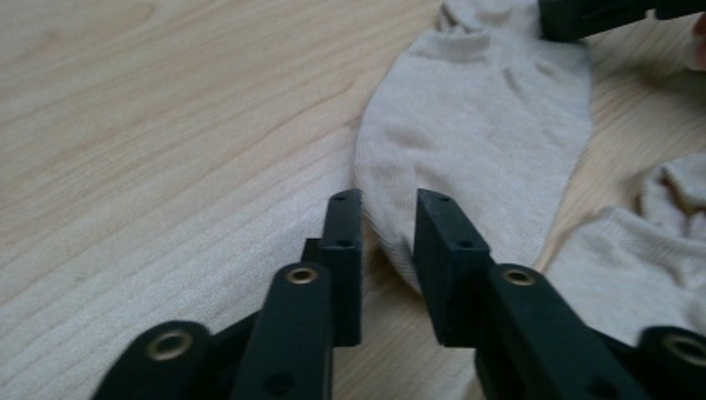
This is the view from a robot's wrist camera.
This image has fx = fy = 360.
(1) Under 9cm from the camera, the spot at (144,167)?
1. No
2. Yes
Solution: 1.
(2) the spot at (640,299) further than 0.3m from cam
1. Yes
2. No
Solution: 2.
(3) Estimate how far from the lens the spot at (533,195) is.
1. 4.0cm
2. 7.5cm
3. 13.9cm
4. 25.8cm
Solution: 3.
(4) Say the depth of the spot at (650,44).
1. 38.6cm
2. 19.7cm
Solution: 2.
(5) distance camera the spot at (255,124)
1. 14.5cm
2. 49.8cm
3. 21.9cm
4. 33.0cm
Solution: 1.
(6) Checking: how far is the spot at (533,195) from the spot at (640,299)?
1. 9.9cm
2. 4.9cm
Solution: 2.
